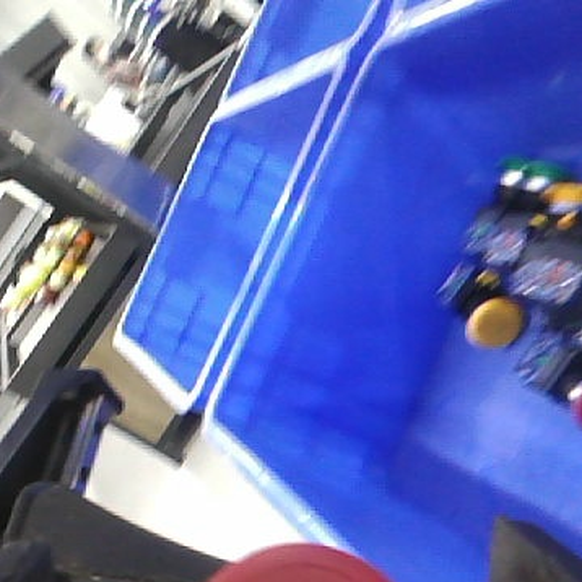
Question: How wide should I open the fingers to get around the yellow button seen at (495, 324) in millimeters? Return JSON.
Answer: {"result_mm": 38}

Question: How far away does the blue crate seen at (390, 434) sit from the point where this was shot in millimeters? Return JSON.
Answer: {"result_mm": 641}

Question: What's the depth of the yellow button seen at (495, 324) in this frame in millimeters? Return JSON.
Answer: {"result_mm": 562}

